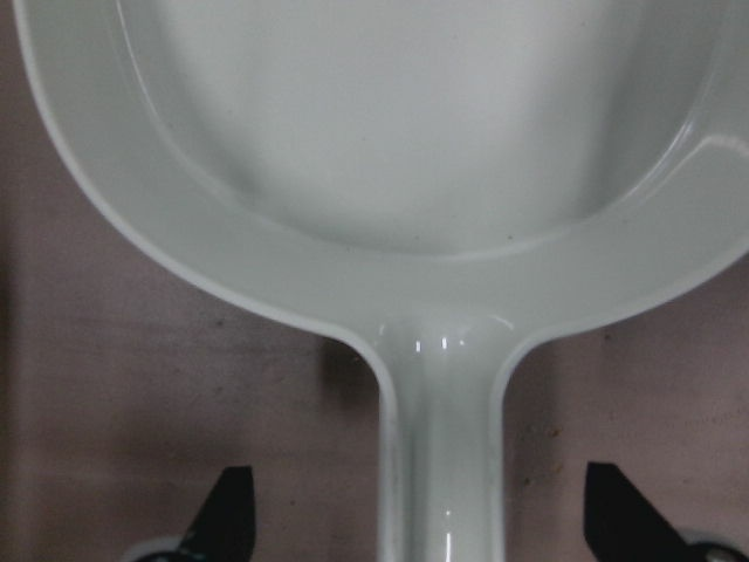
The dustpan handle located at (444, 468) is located 3.0 centimeters from the end effector's fingertips.
